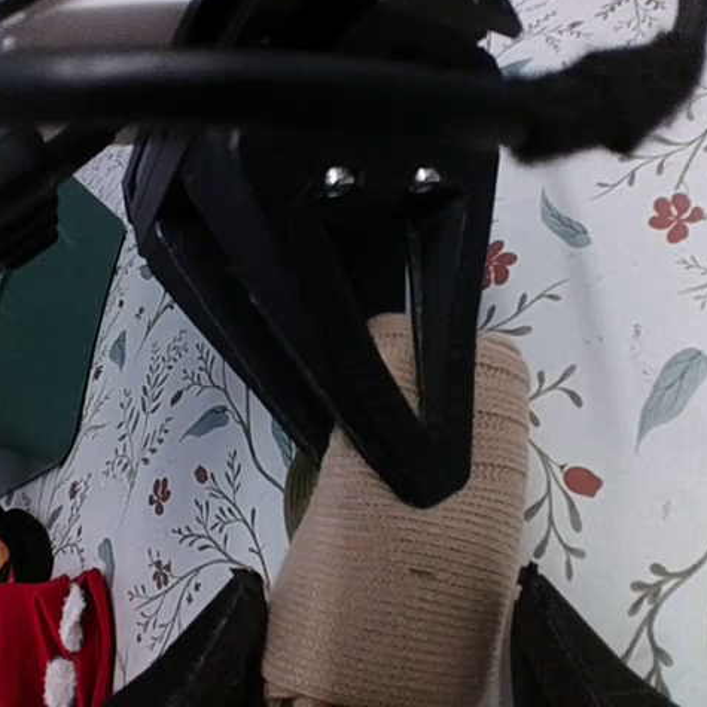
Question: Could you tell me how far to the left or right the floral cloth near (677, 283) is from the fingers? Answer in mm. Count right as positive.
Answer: 83

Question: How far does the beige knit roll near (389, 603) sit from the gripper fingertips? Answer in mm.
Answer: 12

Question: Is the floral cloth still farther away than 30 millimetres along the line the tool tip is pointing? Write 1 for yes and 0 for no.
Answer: 1

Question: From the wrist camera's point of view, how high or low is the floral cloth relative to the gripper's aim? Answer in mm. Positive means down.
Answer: -47

